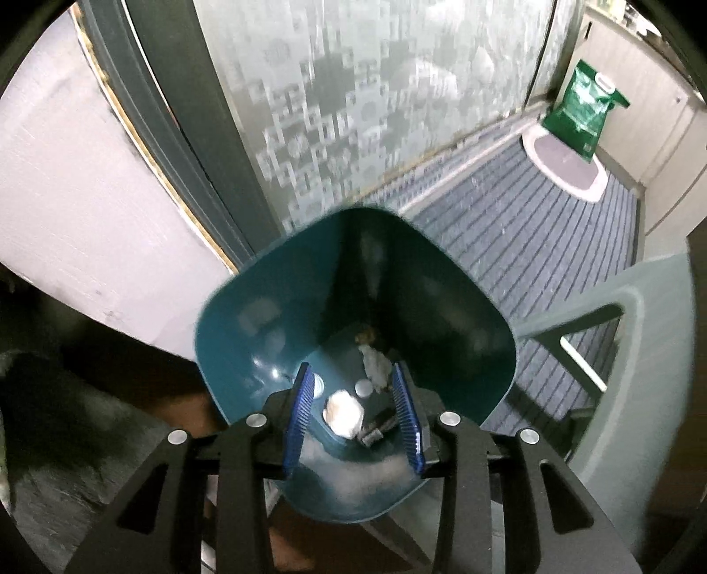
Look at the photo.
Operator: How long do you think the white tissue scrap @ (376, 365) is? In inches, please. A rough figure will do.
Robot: 3 in.
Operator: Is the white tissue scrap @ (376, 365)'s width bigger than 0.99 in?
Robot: Yep.
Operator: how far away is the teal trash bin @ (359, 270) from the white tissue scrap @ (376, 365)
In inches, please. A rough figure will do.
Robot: 8 in.
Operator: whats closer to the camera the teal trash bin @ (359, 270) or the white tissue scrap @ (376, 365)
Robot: The teal trash bin.
